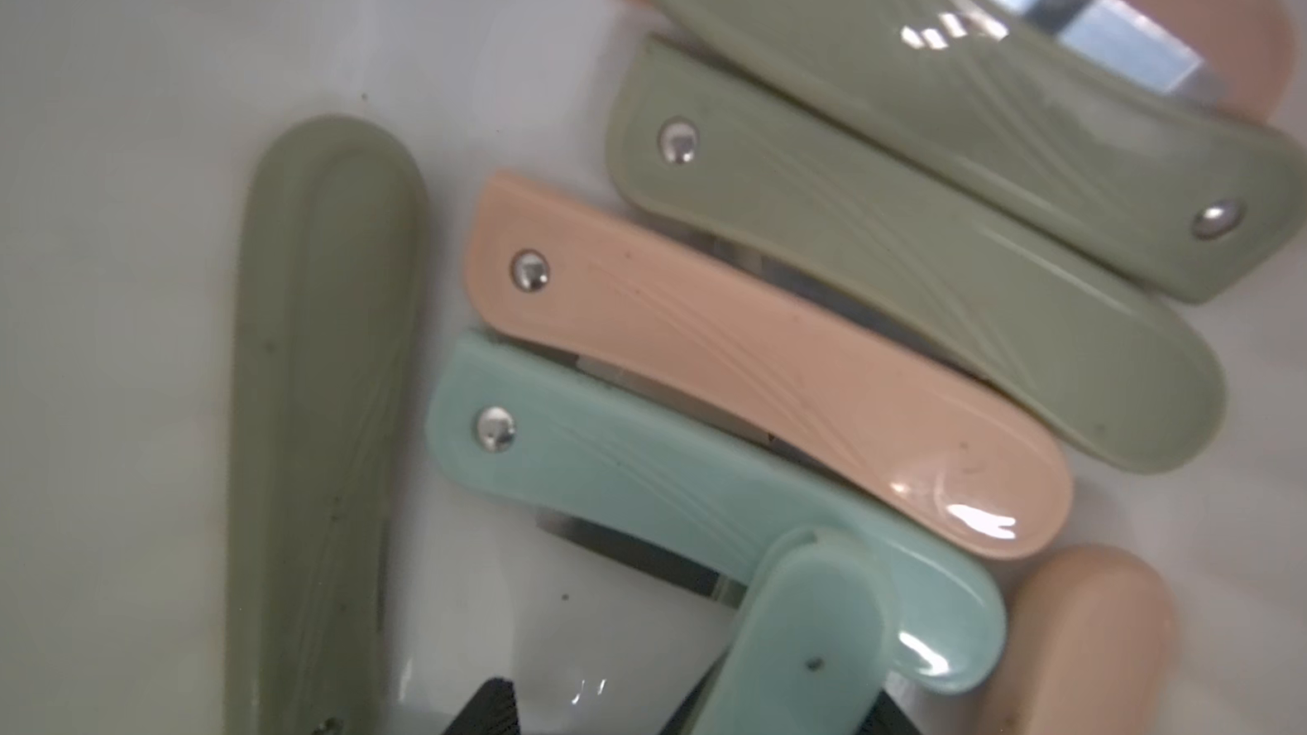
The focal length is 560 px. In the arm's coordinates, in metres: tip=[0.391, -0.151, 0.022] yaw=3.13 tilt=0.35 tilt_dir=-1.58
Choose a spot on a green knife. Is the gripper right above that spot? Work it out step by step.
Green knife: at (322, 444)
Spot straight below the gripper: (655, 690)
Offset right in the picture ≈ -0.049 m
Offset up in the picture ≈ 0.044 m
Picture right, in the arm's axes = (cos(yaw), sin(yaw)) = (cos(3.13), sin(3.13)) = (-1.000, 0.012)
Picture up, in the arm's axes = (-sin(yaw), cos(yaw)) = (-0.012, -1.000)
Move = offset right × picture right + offset up × picture up = -0.049 × (-1.000, 0.012) + 0.044 × (-0.012, -1.000) = (0.048, -0.045) m
Goal = tip + move = (0.391, -0.151) + (0.048, -0.045) = (0.439, -0.196) m
Length of the move = √(0.048² + (-0.045)²) = 0.066 m
Lined up (within 0.02 m)? 0.066 ≥ 0.02, so no
